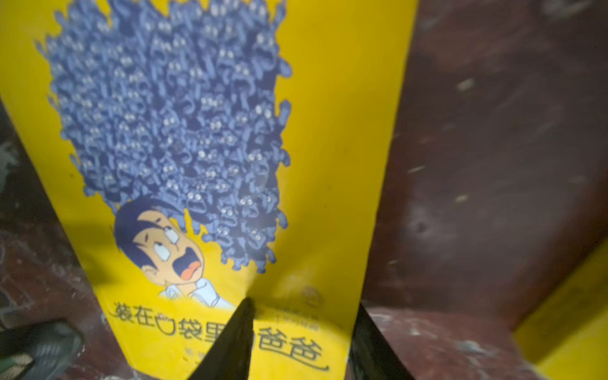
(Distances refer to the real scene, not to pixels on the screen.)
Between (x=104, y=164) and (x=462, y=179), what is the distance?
0.13 metres

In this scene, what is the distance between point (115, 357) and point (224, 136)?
236mm

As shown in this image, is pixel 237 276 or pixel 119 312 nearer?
pixel 237 276

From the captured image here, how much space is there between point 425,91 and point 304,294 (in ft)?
0.25

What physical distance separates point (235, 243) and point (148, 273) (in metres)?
0.05

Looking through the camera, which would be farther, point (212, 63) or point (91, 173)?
point (91, 173)

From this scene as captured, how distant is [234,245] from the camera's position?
82mm

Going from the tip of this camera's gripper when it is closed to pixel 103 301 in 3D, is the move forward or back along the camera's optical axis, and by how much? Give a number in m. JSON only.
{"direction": "forward", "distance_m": 0.026}

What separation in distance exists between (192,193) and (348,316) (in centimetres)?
7.2

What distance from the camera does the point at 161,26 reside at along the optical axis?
0.06 metres

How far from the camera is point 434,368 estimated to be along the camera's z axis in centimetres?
10.3

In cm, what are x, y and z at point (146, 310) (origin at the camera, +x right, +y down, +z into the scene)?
(-8.1, 6.2, 11.4)

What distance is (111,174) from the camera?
0.08 m

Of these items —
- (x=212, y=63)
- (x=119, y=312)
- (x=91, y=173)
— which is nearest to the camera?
(x=212, y=63)

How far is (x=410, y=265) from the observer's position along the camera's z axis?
85 millimetres

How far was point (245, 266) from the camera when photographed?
84 mm

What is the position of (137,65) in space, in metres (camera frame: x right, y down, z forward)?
(-0.048, -0.034, 0.064)

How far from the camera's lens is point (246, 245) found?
0.08 meters

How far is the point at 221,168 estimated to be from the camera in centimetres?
7.1

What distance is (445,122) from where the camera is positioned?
0.07 metres

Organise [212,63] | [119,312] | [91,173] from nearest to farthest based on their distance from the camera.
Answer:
[212,63] < [91,173] < [119,312]

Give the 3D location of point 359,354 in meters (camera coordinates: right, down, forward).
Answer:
(0.022, 0.057, 0.078)

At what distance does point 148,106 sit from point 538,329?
0.15 m

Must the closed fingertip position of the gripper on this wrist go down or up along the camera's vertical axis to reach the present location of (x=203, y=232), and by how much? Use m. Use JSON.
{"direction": "up", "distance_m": 0.034}

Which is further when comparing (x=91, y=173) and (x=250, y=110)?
(x=91, y=173)

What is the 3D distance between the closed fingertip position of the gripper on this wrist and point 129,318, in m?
0.10

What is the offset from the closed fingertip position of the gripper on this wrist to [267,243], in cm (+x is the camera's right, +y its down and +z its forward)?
(-1.2, -3.1, -1.7)
